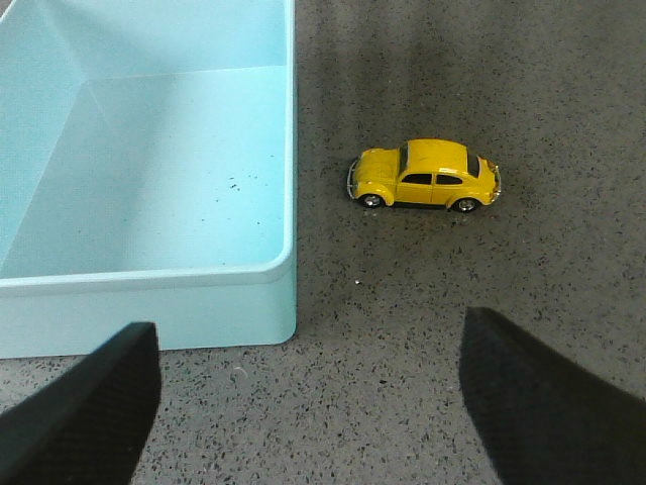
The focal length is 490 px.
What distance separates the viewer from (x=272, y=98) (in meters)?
0.47

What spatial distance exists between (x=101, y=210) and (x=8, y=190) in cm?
6.6

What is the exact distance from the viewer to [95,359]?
8.7 centimetres

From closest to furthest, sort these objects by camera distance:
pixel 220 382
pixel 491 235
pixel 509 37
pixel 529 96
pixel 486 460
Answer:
1. pixel 486 460
2. pixel 220 382
3. pixel 491 235
4. pixel 529 96
5. pixel 509 37

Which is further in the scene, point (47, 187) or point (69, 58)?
point (69, 58)

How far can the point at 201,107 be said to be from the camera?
1.539ft

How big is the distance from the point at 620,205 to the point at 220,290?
0.30m

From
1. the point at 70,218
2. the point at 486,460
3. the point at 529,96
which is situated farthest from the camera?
the point at 529,96

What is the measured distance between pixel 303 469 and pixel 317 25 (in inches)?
17.54

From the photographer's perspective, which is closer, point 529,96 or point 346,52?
point 529,96

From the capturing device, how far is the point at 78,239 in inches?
14.96

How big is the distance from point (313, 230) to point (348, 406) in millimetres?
133

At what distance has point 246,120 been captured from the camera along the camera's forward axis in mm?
453

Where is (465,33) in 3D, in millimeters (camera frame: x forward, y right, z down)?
(516, 147, -193)

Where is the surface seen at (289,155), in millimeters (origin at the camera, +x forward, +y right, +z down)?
(266, -19, -35)

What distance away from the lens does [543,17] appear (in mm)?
522

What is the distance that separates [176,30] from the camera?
1.550 feet

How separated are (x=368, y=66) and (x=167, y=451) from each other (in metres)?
0.38

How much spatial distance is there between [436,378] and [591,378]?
23.2 centimetres

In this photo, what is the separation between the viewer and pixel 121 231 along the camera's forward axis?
15.04 inches

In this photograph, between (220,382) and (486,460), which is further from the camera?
(220,382)

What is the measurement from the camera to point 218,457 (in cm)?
28.0

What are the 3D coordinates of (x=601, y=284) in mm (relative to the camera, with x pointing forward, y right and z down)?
(328, 182, 42)
